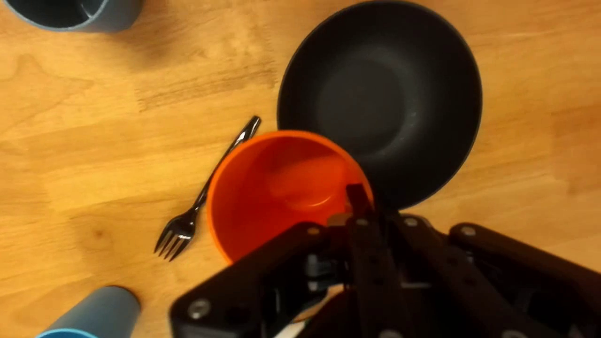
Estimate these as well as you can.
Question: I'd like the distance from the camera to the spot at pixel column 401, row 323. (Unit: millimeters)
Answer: Depth: 72 mm.

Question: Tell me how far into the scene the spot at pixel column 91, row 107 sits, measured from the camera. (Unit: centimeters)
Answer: I'd say 32.5 cm.

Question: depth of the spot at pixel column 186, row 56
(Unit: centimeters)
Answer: Depth: 32.0 cm.

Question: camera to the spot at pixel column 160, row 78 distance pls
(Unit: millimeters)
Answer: 323 mm or so.

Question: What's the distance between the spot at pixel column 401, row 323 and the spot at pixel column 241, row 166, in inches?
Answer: About 5.5 in.

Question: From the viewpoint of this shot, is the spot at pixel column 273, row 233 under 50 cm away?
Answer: yes

